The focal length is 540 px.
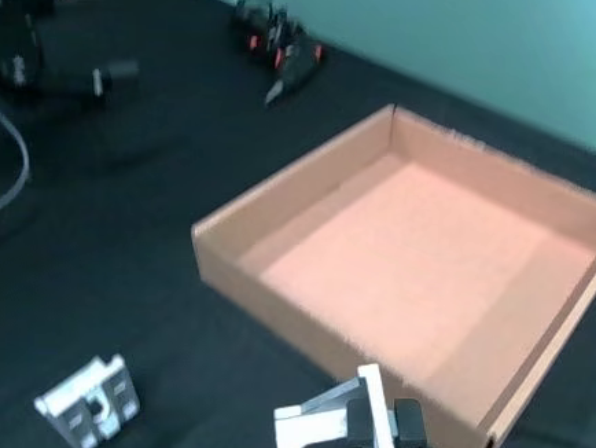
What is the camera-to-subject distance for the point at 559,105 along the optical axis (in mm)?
739

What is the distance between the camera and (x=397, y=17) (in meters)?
0.874

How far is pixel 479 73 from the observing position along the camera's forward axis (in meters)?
0.812

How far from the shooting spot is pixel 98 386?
9.69 inches

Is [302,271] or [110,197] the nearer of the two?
[302,271]

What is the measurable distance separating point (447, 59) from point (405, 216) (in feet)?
1.791

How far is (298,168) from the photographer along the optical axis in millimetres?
369

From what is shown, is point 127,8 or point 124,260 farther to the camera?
point 127,8

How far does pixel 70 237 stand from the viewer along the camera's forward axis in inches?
14.83

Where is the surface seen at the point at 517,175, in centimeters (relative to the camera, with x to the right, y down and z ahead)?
(15.8, -3.5, 37.8)

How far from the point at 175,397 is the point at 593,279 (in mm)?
237

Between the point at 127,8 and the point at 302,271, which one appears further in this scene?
the point at 127,8

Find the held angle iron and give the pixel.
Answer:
[316,433]

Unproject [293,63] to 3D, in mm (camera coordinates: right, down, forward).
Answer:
(-4, -156, 528)

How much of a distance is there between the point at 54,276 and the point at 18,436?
0.348 ft

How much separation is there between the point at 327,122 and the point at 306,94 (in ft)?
0.180

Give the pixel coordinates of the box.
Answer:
[316, 312]

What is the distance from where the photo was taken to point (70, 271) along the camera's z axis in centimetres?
35.4

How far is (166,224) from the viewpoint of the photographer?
38.6 cm
